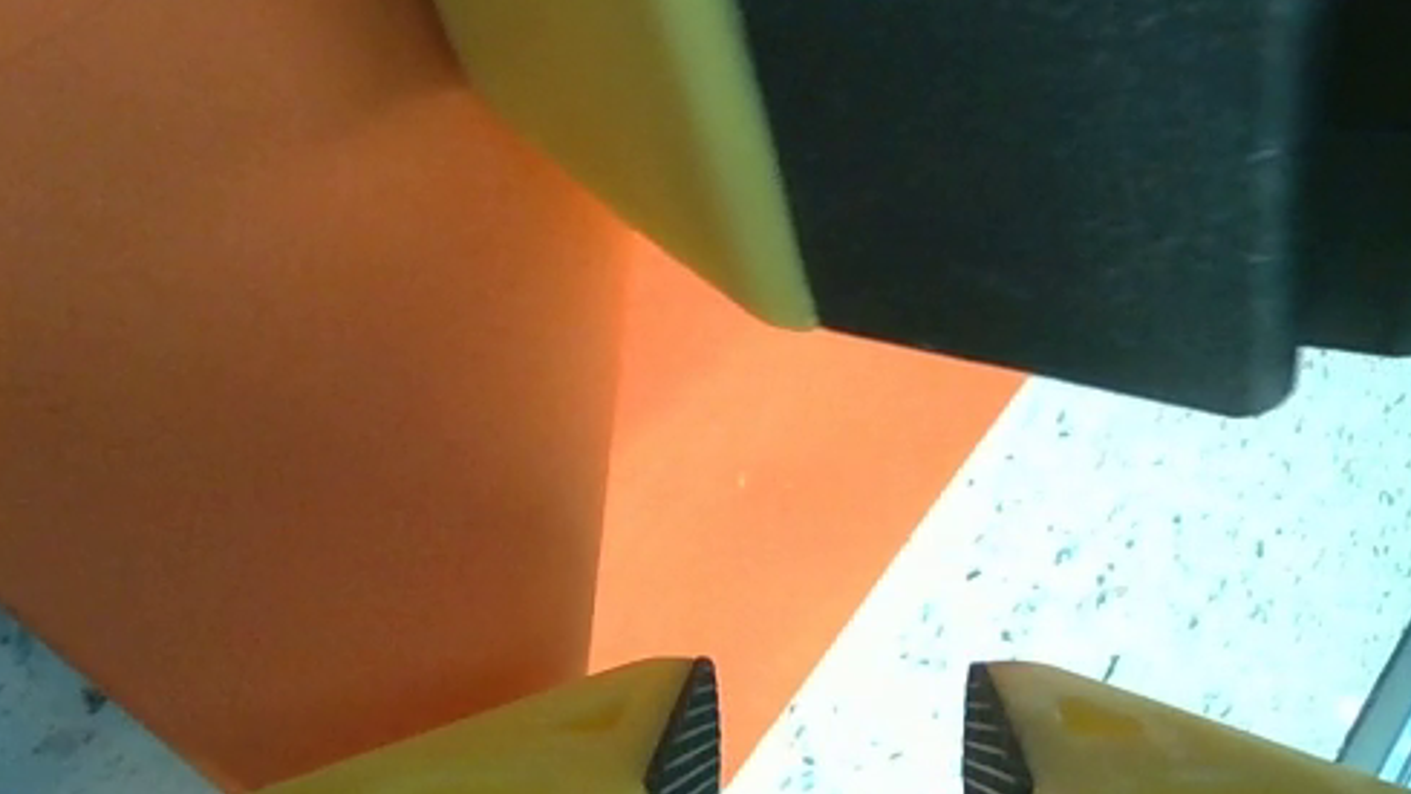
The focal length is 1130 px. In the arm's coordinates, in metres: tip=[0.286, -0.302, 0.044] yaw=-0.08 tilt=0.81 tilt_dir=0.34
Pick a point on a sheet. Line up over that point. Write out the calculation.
Sheet: pixel (252, 336)
Spot straight below the gripper: (628, 593)
Gap right in the picture ≈ -0.034 m
Gap up in the picture ≈ 0.031 m
Picture right, in the arm's axes = (cos(yaw), sin(yaw)) = (cos(-0.08), sin(-0.08)) = (0.997, -0.080)
Picture up, in the arm's axes = (-sin(yaw), cos(yaw)) = (0.080, 0.997)
Move = gap right × picture right + gap up × picture up = -0.034 × (0.997, -0.080) + 0.031 × (0.080, 0.997) = (-0.031, 0.034) m
New position = tip + move = (0.286, -0.302) + (-0.031, 0.034) = (0.255, -0.268) m
Length of the move = √((-0.031)² + 0.034²) = 0.046 m
Lined up already (within 0.02 m)? 0.046 ≥ 0.02, so no
